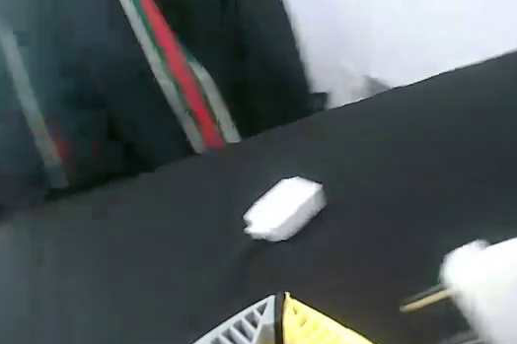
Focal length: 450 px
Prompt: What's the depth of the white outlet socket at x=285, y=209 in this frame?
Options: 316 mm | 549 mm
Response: 316 mm

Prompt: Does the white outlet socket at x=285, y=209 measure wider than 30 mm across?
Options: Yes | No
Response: Yes

